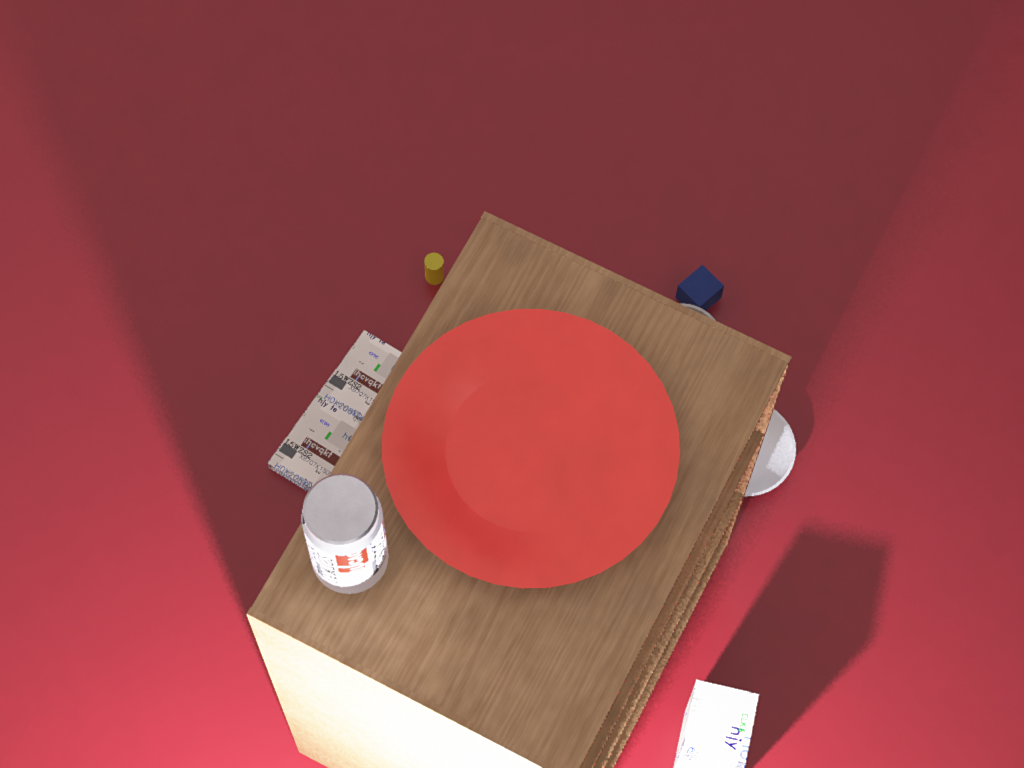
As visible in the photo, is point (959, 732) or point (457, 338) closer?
point (457, 338)

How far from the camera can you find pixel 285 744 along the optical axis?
7.223 ft

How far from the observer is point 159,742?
7.221ft

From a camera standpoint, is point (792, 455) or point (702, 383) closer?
point (702, 383)

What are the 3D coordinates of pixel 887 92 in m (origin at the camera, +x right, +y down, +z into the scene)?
(0.440, -0.342, 2.499)

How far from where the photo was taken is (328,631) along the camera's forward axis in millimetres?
1716

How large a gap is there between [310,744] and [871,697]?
58.6 cm

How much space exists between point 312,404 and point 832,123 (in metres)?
0.69

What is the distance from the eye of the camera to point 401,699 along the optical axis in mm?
1713

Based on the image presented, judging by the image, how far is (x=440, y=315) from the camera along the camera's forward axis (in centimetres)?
182.1

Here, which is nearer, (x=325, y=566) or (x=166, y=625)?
(x=325, y=566)

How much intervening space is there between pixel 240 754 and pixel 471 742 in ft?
1.77

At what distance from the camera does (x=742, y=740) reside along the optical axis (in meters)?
2.07

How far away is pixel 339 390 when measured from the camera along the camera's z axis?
233.4cm

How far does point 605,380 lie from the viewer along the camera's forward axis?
1.79 meters

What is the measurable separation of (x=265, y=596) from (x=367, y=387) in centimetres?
63.3

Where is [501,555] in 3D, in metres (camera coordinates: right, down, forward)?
(-0.009, 0.139, 1.729)
